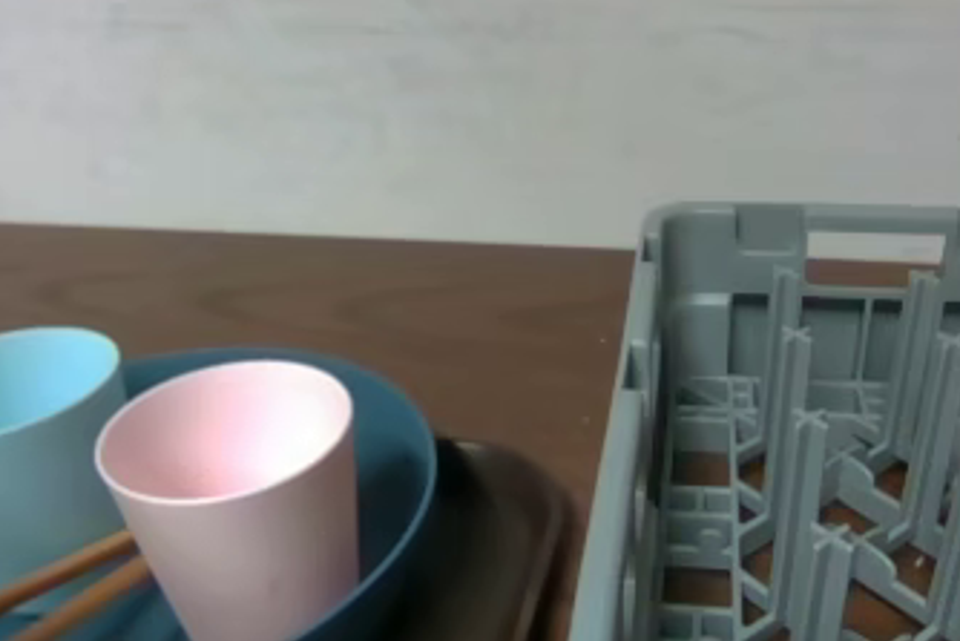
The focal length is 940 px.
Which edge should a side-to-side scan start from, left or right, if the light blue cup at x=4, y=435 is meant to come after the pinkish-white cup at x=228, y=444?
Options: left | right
right
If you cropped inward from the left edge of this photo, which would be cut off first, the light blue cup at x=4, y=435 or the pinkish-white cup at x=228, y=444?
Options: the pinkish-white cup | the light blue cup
the light blue cup
